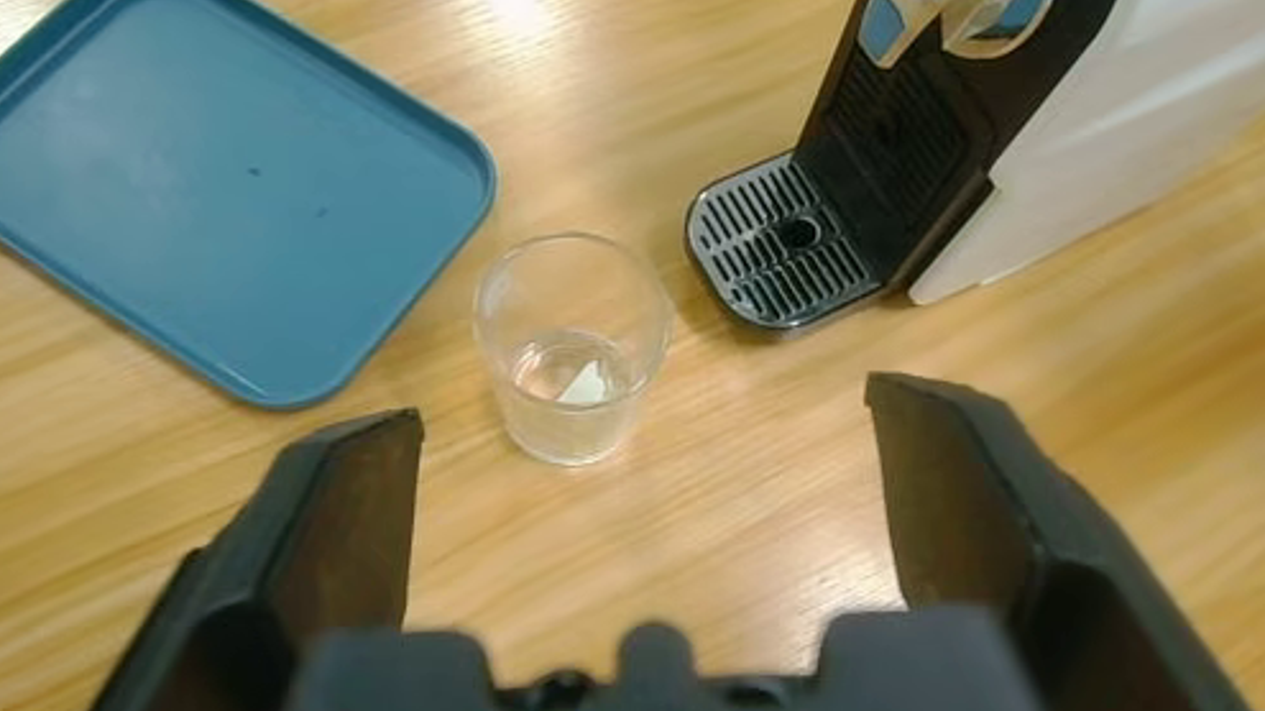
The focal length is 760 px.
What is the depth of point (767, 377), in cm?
36.8
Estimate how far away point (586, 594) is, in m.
0.331
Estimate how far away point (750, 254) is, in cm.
36.3
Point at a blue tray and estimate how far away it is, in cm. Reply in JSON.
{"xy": [221, 180], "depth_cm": 36.5}
